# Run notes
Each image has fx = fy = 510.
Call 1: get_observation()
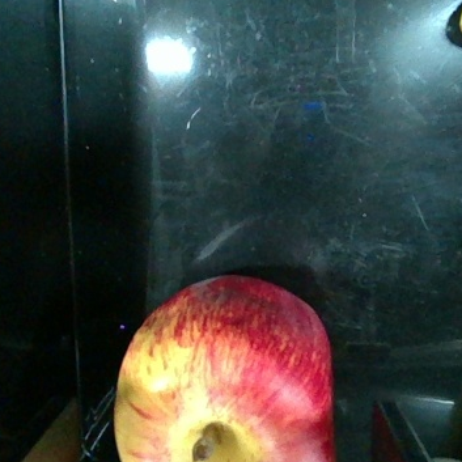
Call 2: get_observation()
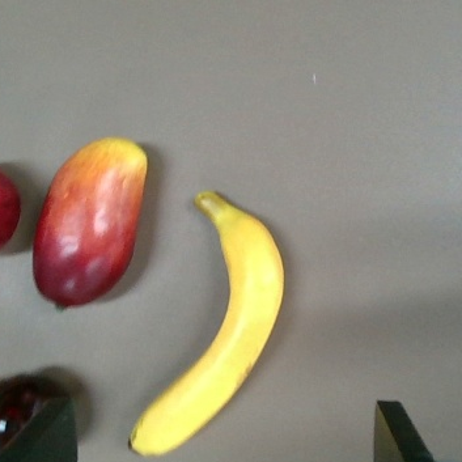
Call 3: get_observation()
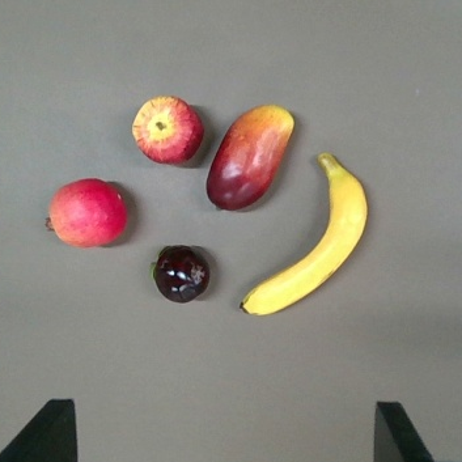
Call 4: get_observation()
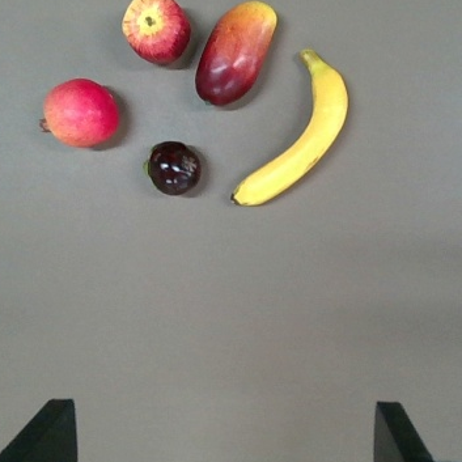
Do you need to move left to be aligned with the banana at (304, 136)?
no

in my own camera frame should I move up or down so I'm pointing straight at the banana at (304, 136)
It has to go up to point at the banana at (304, 136).

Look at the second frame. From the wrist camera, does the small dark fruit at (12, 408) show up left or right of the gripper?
Left!

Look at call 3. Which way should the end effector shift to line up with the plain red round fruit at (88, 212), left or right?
I'd say left.

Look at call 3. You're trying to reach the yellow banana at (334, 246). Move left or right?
Looks like right.

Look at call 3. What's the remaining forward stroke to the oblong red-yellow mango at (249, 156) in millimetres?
354 millimeters in the pointing direction.

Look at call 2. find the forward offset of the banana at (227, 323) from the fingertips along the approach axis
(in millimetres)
179 millimeters along the approach axis.

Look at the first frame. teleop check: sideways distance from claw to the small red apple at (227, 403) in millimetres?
About 3 millimeters right.

